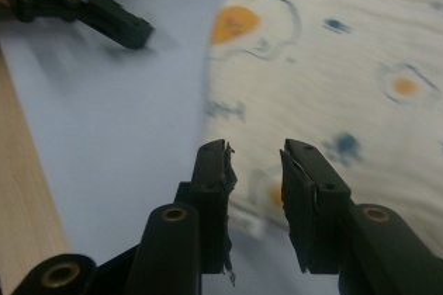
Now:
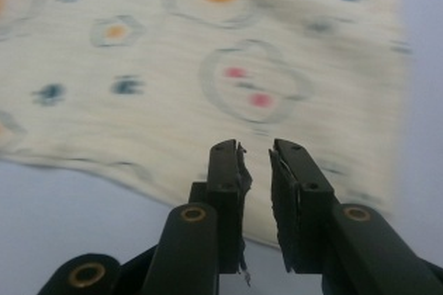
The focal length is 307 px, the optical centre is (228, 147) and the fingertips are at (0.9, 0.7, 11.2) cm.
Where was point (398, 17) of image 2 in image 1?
out of view
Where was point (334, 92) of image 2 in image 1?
out of view
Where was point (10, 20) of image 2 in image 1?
[276, 41]
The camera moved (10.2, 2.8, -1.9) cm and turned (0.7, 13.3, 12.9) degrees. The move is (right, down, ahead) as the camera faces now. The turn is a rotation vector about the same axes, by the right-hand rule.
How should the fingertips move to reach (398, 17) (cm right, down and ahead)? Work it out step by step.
In image 1: out of view, so can't triangulate
Estimated depth ≈ 18.9 cm
Right of the camera ≈ 10.6 cm
Down from the camera ≈ -8.1 cm
From the fingertips = (right, down, depth) − fingertips = (10.6, -8.1, 18.9) − (0.9, 0.7, 11.2) = (9.7, -8.8, 7.7) cm
Is that point where the fingertips would close? no
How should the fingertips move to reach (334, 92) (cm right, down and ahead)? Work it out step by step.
In image 1: out of view, so can't triangulate
Estimated depth ≈ 16.9 cm
Right of the camera = (x − centre x) × depth ÷ focal length = (334 − 228) × 16.9 ÷ 307 = 5.8 cm
Down from the camera = (y − centre y) × depth ÷ focal length = (92 − 147) × 16.9 ÷ 307 = -3.0 cm
From the fingertips = (right, down, depth) − fingertips = (5.8, -3.0, 16.9) − (0.9, 0.7, 11.2) = (4.9, -3.7, 5.7) cm
Is that point where the fingertips would close? no
